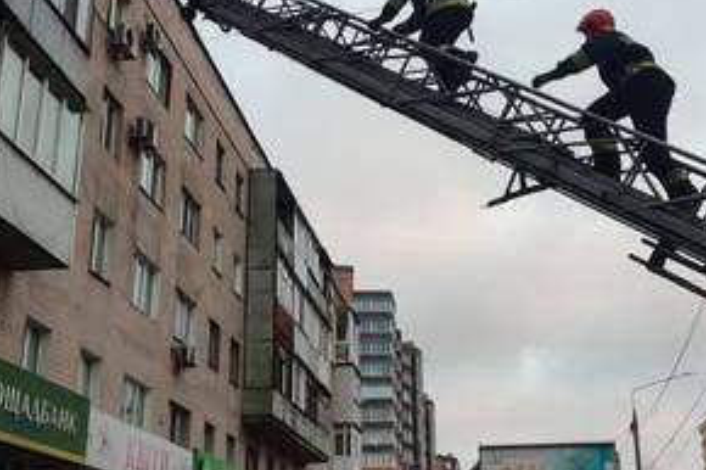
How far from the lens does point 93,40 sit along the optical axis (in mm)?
19539

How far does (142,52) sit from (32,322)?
886 cm

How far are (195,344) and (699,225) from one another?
1840 centimetres

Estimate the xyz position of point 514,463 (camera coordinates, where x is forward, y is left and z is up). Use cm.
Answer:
(3755, -685, -965)

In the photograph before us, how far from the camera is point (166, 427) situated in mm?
21448

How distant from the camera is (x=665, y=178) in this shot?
8.07 meters

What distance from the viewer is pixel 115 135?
20233 millimetres

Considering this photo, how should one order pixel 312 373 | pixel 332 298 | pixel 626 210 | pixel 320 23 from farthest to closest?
pixel 332 298
pixel 312 373
pixel 320 23
pixel 626 210

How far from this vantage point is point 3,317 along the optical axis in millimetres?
14743

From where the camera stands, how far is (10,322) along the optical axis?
15.0 m

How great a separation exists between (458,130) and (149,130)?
1318 centimetres

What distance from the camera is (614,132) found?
848 cm

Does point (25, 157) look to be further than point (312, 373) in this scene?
No

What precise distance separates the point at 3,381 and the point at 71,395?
2240mm

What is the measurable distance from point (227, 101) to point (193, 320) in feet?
27.4

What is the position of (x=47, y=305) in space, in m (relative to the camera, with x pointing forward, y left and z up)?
(16.29, 5.23, -1.22)

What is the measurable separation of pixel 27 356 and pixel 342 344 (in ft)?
108

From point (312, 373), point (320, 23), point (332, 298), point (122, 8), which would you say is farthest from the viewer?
point (332, 298)

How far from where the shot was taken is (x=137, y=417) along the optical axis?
20296mm

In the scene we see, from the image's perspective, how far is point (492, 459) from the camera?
124 feet

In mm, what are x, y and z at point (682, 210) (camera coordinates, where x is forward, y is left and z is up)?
(7786, -2941, 217)

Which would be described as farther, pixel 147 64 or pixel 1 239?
pixel 147 64
